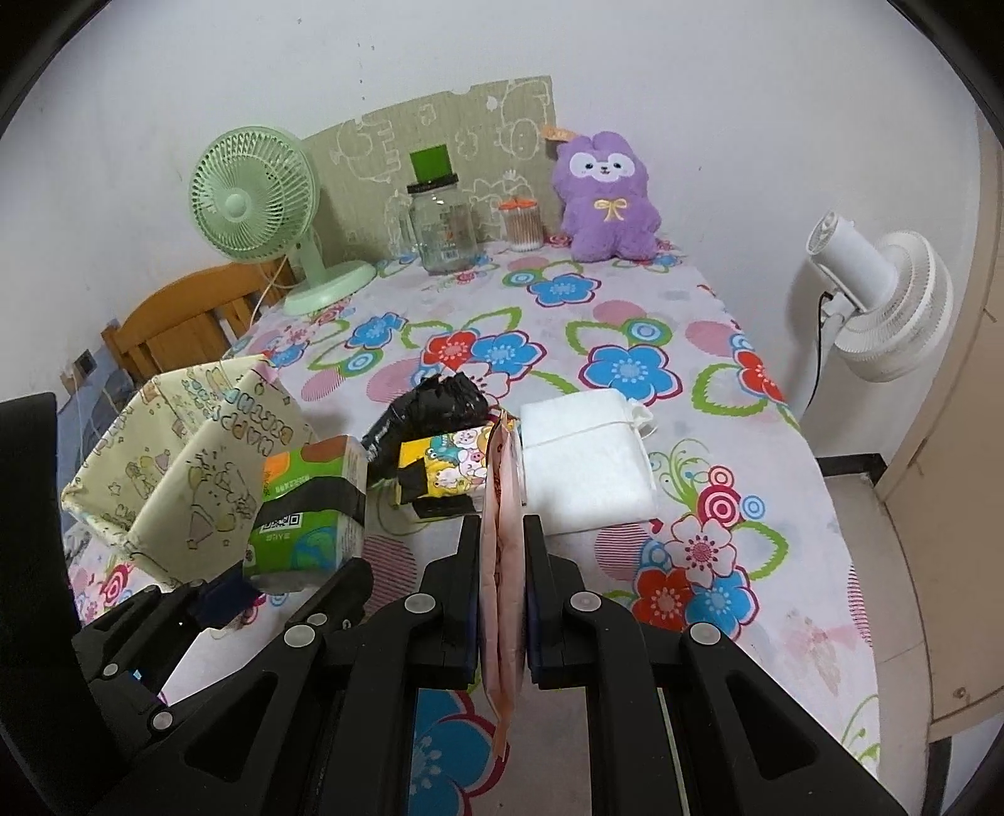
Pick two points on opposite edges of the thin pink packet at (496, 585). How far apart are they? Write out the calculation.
True size: about 1.0 cm
Opposite edges: (479, 585), (524, 586)
Size in the image = sqrt((524 - 479)^2 + (586 - 585)^2) = 45 px
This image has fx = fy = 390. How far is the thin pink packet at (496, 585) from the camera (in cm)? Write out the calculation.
Distance from the camera = focal length * true size / size in the image = 390 * 1.0 / 45 = 8.7 cm
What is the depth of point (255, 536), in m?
0.144
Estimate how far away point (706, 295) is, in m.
0.371
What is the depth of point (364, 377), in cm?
35.7
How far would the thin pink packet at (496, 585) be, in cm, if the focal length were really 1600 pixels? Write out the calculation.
Distance from the camera = focal length * true size / size in the image = 1600 * 1.0 / 45 = 35.6 cm
